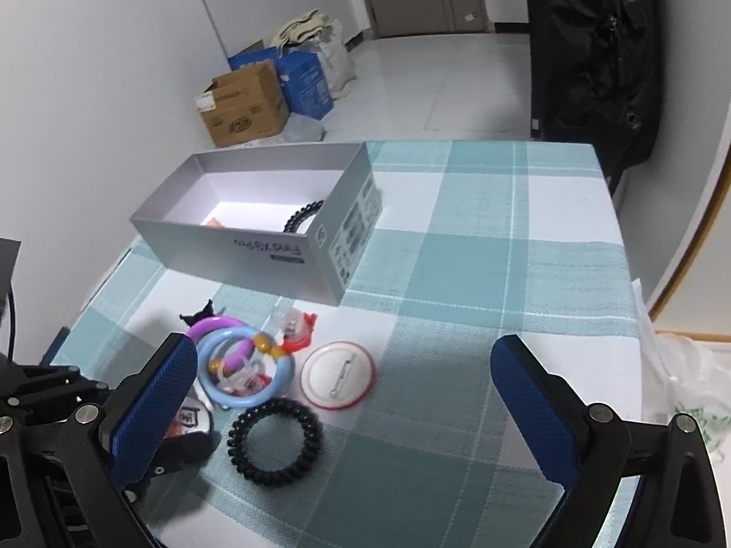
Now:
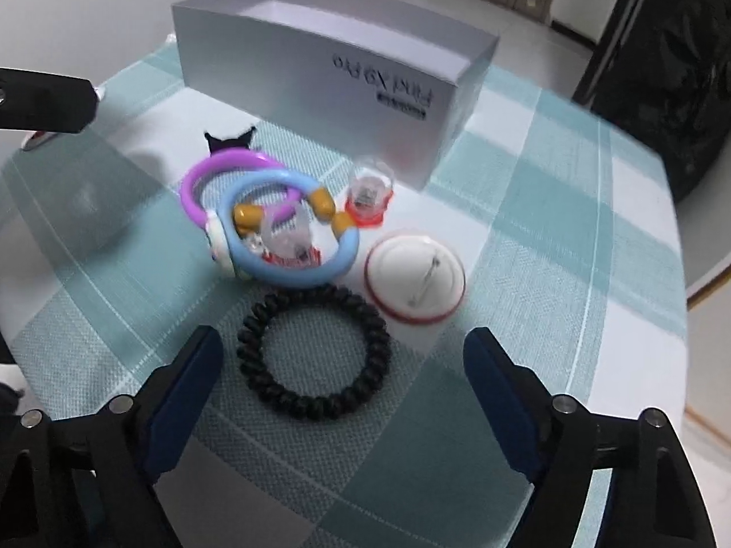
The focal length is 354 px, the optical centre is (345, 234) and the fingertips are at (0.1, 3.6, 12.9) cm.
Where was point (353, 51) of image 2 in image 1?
[242, 233]
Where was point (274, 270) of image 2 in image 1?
[238, 399]
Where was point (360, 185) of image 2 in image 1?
[285, 322]
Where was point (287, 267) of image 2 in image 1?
[245, 395]
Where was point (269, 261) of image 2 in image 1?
[234, 394]
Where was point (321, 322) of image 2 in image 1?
[274, 423]
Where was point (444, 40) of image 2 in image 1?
[329, 163]
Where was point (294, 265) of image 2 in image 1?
[249, 393]
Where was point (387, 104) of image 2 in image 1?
[279, 260]
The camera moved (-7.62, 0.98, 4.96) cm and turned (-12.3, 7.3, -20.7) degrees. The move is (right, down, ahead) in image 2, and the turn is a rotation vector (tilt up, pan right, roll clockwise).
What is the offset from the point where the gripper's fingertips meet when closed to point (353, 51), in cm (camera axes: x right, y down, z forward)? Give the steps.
Match in image 1: (242, 233)
Lens distortion: large, but it mostly cancels out here
With the camera's turn undone = (242, 233) rotated by (12.3, -7.3, 20.7) degrees = (209, 107)
Shift in x = 209 − 353 = -144 px
Pixels from centre = 209 − 345 = -136 px
Depth = (focal length × move right − pixels from centre × move ahead) / shift = (354 × (-7.62) − (-136) × 4.96) / (-144) = (-2697.48 − (-674.56)) / (-144) = -2022.92 / (-144) = 14.0 cm
Right of the camera ≈ 0.4 cm
Down from the camera ≈ -8.0 cm
From the fingertips = (right, down, depth) − fingertips = (0.4, -8.0, 14.0) − (0.1, 3.6, 12.9) = (0.3, -11.6, 1.1) cm
If I closed now, would that point be between the fingertips? no
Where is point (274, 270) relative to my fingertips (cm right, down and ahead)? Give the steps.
Match in image 1: (238, 399)
Lens distortion: too large to triangulate
Depth by eye ≈ 11.8 cm
Right of the camera = (x − centre x) × depth / focal length = (274 − 345) × 11.8 / 354 = -2.4 cm
Down from the camera = (y − centre y) × depth / focal length = (270 − 234) × 11.8 / 354 = 1.2 cm
From the fingertips = (right, down, depth) − fingertips = (-2.4, 1.2, 11.8) − (0.1, 3.6, 12.9) = (-2.5, -2.4, -1.1) cm
If I closed now, would that point be between the fingertips? no
